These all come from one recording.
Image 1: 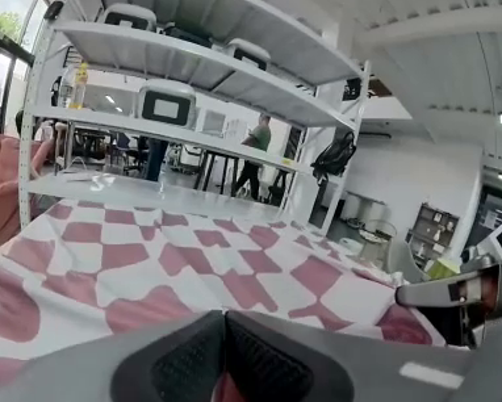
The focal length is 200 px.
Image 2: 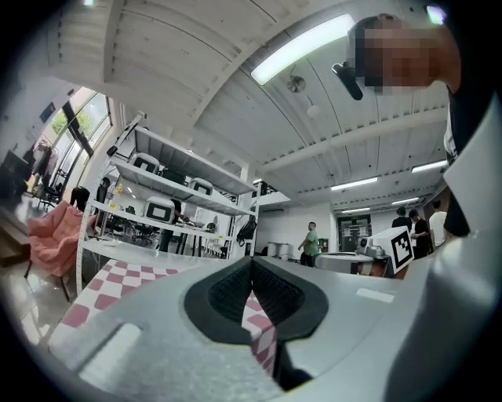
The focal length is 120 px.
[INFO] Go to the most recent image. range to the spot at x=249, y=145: 2.5 m
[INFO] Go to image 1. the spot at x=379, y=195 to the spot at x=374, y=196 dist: 0.1 m
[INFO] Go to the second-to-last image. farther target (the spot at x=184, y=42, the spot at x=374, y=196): The spot at x=374, y=196
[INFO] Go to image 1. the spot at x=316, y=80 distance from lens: 1.7 m
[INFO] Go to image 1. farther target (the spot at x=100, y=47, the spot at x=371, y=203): The spot at x=371, y=203
